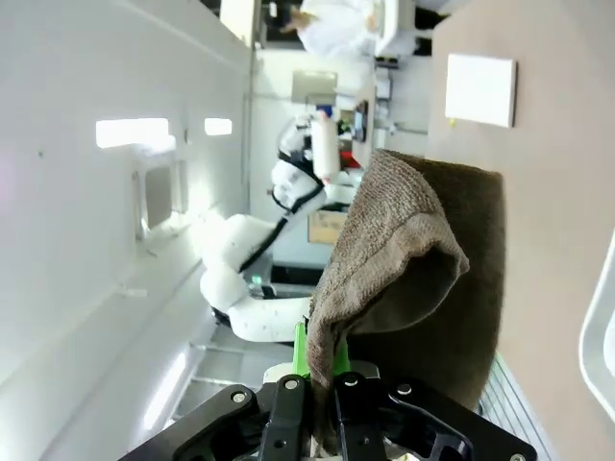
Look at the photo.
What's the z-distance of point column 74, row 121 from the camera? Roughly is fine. 1.7 m.
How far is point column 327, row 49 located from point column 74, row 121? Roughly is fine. 1.6 m.
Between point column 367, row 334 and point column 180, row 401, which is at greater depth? Point column 180, row 401.
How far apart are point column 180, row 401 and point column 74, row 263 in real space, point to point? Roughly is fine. 2.0 m.
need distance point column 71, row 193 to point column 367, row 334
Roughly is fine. 2.2 m.
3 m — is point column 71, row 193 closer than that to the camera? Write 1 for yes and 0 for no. 1
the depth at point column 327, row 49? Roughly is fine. 2.0 m.
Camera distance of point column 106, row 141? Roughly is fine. 2.1 m.
